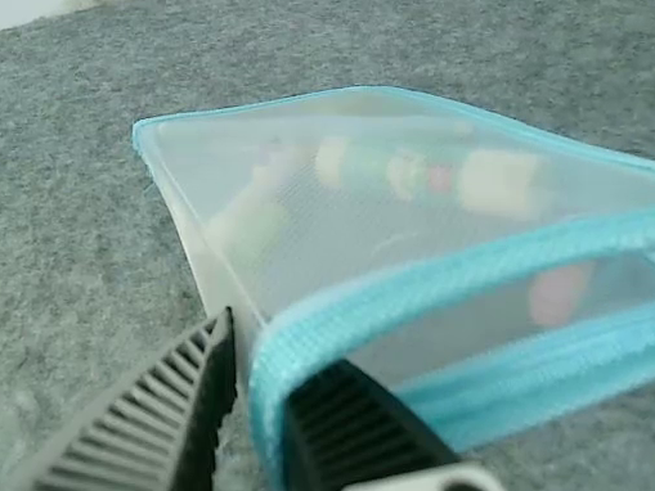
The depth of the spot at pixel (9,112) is 30 centimetres.
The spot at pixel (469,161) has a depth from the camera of 24 centimetres.
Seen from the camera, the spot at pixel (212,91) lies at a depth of 30 centimetres.
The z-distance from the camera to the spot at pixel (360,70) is 31 centimetres.
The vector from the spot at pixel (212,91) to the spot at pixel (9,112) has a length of 11 centimetres.
